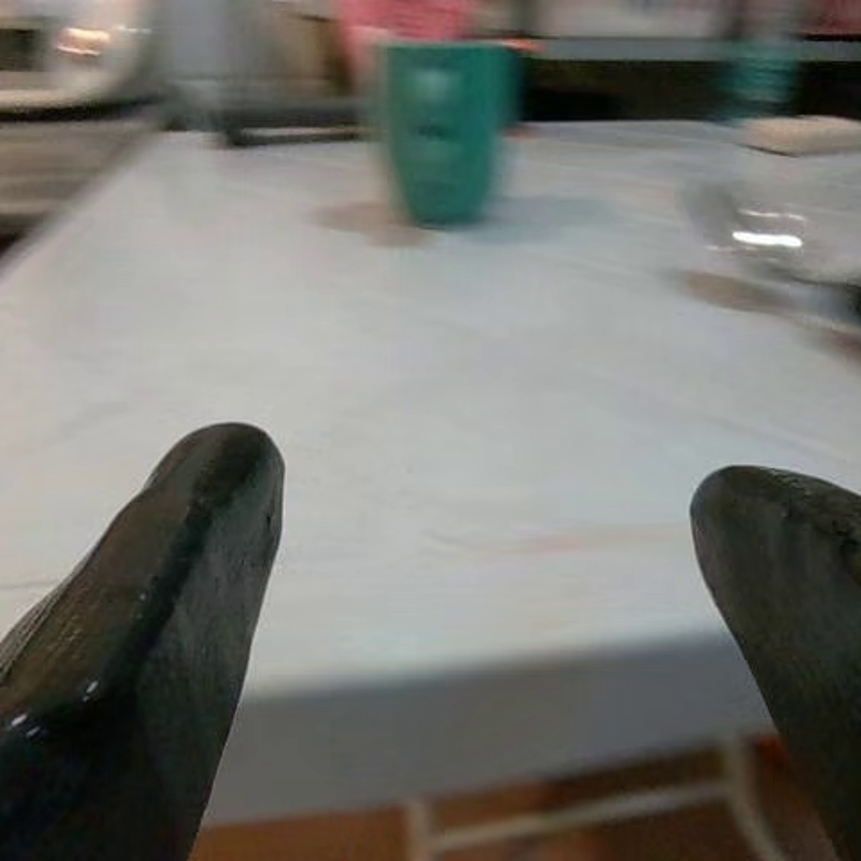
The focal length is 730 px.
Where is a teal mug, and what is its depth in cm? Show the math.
Pixel: (442, 90)
Opposite edges: (380, 130), (500, 136)
Apparent size = sqrt((500 - 380)^2 + (136 - 130)^2) = 120 px
Physical size: about 6.5 cm
Distance from the camera = focal length * physical size / apparent size = 730 * 6.5 / 120 = 39.5 cm
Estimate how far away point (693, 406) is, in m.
0.24
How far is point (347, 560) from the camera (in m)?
0.17
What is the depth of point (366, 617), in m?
0.16
